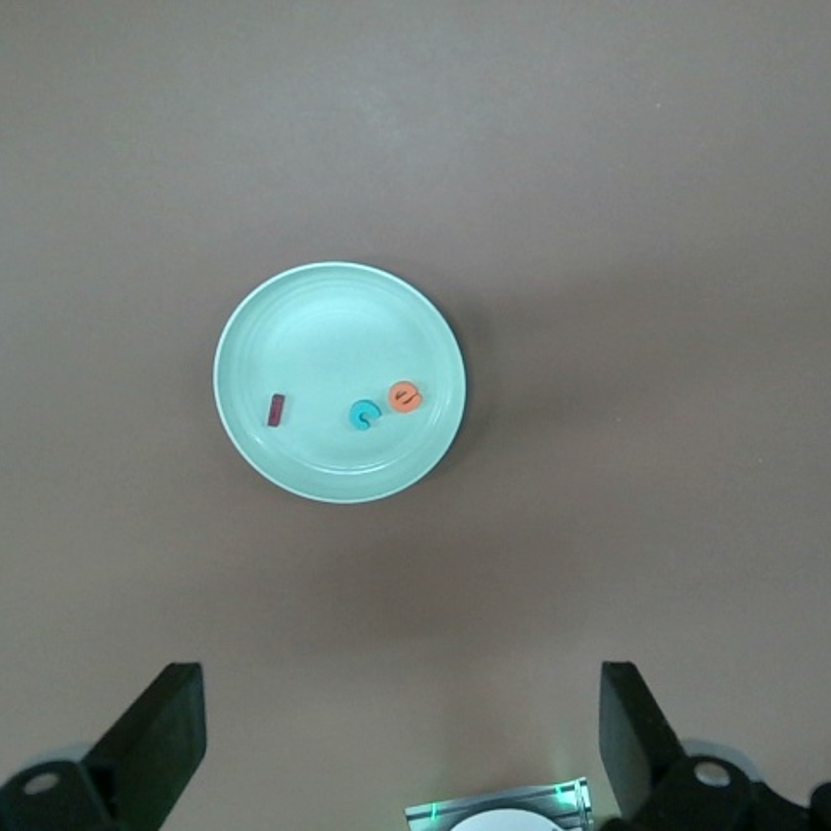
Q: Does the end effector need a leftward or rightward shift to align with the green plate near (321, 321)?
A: left
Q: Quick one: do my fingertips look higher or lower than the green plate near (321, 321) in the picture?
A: lower
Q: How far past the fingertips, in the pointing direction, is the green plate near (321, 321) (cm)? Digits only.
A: 37.7
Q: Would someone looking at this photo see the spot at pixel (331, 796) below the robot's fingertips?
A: yes
